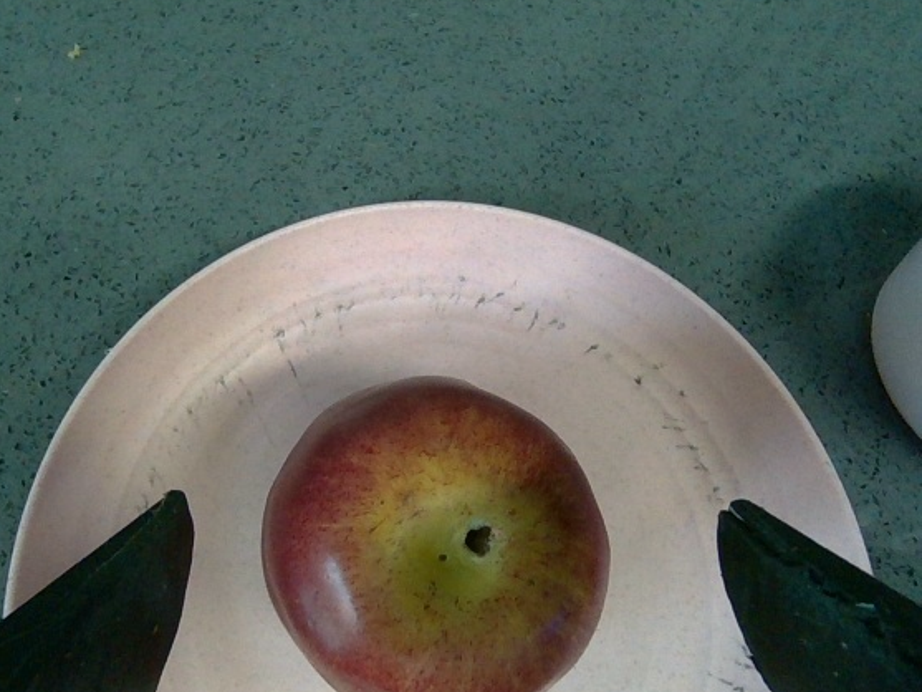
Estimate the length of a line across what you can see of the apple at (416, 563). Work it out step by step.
Physical size ≈ 6.7 cm
Edges: (300, 648), (570, 452)
Size in the image = √((570 - 300)² + (648 - 452)²) = 334 px
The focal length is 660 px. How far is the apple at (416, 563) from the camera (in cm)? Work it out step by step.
Depth = focal length × physical size / size in the image = 660 × 6.7 / 334 = 13.2 cm
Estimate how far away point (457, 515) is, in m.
0.124
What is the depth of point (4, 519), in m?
0.192
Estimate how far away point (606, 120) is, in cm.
26.6
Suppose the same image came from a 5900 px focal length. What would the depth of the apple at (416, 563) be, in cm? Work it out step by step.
Depth = focal length × physical size / size in the image = 5900 × 6.7 / 334 = 118.4 cm
